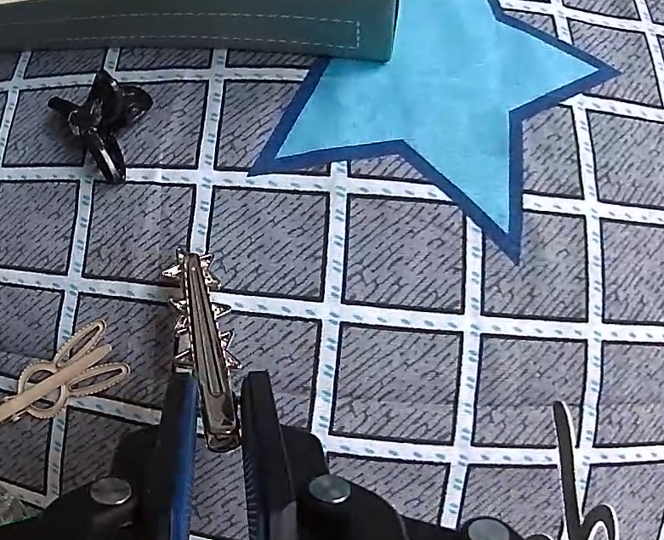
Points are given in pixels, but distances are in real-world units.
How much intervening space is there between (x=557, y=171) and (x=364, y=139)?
0.066 metres

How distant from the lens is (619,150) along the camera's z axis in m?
0.162

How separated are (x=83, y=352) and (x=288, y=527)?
11.2 cm

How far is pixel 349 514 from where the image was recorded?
70mm

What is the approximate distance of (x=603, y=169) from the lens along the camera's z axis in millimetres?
161

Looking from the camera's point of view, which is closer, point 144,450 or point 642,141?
point 144,450

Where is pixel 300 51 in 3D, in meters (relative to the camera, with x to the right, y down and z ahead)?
(-0.008, -0.074, 0.167)

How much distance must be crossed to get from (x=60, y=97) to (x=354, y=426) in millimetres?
148

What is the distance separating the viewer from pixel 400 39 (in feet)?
0.558

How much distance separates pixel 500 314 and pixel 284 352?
0.067m

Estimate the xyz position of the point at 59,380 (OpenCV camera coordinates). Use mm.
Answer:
(-86, 37, 149)

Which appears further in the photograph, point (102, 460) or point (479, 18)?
point (479, 18)

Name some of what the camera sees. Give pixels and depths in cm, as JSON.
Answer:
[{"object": "spiked silver hair clip", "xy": [201, 341], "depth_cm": 13.2}]

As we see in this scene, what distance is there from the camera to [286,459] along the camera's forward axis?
0.272ft

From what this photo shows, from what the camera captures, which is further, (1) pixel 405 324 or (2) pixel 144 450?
(1) pixel 405 324

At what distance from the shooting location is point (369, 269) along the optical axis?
15.8 cm

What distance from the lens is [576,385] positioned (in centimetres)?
14.9

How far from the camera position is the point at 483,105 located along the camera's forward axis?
0.165m
